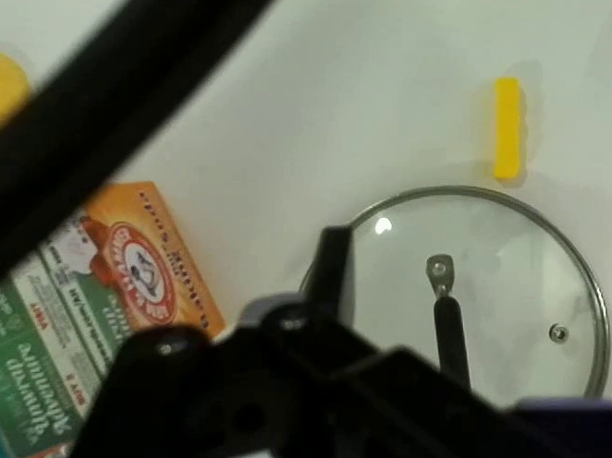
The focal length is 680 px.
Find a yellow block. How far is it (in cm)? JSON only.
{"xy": [507, 127], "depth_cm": 35.8}
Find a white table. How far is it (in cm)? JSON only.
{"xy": [365, 73], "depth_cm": 36.7}
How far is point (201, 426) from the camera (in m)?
0.11
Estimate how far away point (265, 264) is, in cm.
37.0
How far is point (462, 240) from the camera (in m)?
0.37
